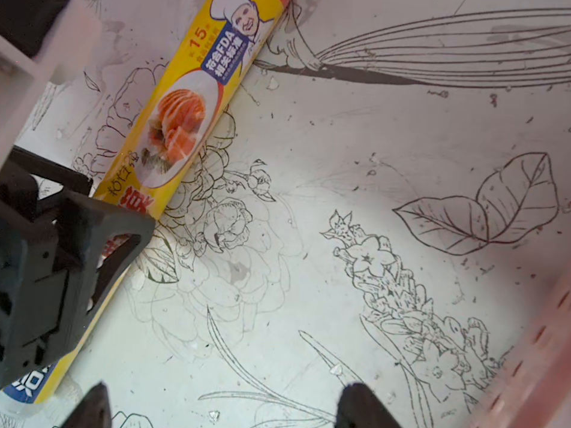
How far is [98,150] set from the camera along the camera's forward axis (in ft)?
0.898

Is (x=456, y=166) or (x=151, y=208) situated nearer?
(x=456, y=166)

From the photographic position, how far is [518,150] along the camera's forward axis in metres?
0.197

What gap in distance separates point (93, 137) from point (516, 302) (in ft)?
0.871

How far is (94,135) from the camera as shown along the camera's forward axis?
0.276 meters

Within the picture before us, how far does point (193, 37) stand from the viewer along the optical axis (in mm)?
210

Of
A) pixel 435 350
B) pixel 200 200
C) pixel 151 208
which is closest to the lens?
pixel 435 350

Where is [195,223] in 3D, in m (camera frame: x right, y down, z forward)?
(-0.057, 0.005, 0.245)

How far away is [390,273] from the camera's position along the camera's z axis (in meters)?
0.210

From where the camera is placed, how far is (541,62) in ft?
0.644

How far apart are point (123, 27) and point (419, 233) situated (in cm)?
23.6

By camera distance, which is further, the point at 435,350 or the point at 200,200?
the point at 200,200

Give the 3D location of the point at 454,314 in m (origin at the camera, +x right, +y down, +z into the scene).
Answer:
(0.074, 0.041, 0.201)

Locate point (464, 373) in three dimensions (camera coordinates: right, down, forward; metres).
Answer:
(0.076, 0.064, 0.199)

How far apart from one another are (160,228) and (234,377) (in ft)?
0.309

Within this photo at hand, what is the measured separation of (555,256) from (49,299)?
20.5cm

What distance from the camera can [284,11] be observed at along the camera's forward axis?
0.236 metres

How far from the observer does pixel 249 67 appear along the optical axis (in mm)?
224

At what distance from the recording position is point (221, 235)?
23.9cm

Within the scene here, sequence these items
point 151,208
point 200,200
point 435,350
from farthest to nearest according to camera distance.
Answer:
point 200,200 → point 151,208 → point 435,350

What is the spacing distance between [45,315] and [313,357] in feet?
0.432

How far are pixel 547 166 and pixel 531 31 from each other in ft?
0.192
